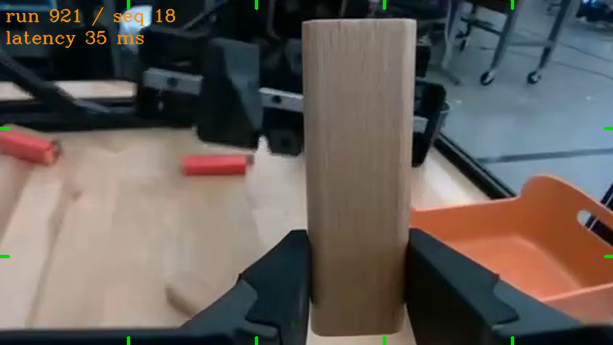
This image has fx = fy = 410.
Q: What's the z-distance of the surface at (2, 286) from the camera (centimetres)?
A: 32.8 centimetres
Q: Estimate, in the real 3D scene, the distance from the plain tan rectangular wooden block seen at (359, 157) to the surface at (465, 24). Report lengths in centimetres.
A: 471.1 centimetres
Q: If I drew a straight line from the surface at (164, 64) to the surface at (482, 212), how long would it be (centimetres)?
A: 33.2 centimetres
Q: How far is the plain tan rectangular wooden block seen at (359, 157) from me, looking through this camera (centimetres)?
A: 9.3 centimetres
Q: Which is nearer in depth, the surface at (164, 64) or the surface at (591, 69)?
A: The surface at (164, 64)
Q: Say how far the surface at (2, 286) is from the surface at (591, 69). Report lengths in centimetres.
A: 528.7 centimetres
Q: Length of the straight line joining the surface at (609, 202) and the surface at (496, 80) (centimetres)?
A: 259.5 centimetres
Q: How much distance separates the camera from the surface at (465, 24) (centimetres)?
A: 421.6 centimetres
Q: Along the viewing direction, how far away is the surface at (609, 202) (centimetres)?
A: 136.8 centimetres
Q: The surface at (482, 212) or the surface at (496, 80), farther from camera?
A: The surface at (496, 80)
